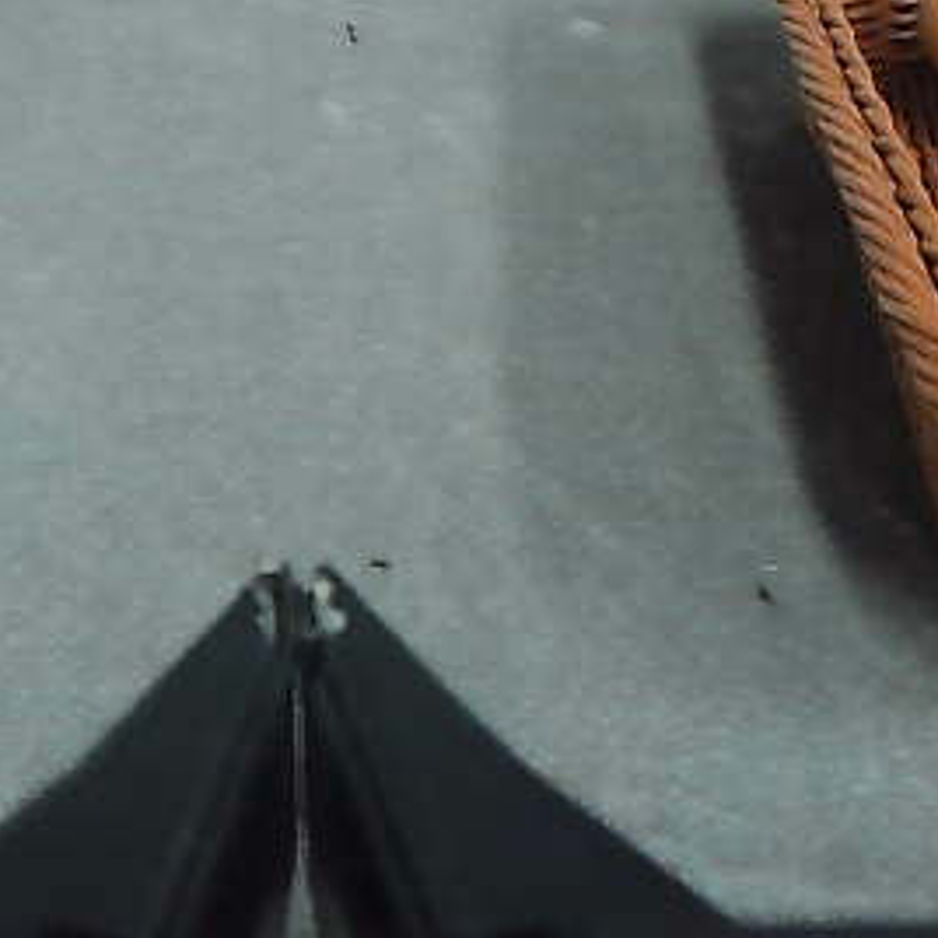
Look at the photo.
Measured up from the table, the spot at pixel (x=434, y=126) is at 0.0 in.
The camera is 8.3 in above the table.
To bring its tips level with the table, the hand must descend 4.6 in.
